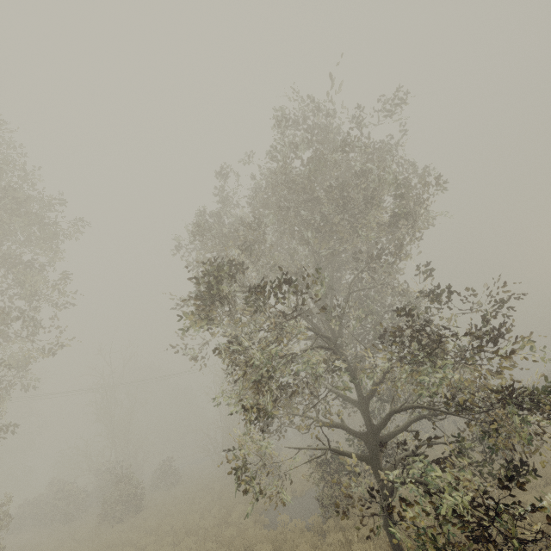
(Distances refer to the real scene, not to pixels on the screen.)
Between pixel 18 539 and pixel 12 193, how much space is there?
1003 inches

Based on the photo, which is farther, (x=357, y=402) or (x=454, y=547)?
(x=357, y=402)

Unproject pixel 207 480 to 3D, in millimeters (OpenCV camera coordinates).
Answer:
(-6308, 18924, 25391)

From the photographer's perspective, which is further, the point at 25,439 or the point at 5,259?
the point at 25,439

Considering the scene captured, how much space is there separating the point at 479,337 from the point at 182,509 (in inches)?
875

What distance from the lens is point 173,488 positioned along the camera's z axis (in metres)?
25.3

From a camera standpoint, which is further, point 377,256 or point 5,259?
point 5,259

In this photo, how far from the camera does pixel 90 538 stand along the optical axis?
16750mm

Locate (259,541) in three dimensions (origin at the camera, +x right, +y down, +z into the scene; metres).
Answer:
(-0.67, 11.17, 11.59)

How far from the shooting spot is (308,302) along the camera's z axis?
16266 mm

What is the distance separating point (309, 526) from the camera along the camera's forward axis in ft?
40.2

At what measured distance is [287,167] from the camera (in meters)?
8.78

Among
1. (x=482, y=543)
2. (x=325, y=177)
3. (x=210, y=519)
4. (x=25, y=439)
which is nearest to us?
(x=482, y=543)

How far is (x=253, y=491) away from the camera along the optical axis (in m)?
7.34

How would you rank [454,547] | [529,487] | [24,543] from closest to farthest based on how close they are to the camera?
[454,547] < [529,487] < [24,543]

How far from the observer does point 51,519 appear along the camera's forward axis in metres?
21.7

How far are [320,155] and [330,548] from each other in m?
14.7

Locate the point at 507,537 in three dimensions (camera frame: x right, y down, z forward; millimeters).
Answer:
(3961, 4475, 4703)

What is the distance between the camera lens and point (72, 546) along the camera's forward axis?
15805 mm

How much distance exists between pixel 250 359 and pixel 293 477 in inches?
784

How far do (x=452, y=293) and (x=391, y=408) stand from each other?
13.8 ft

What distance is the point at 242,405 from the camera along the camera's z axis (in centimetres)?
598
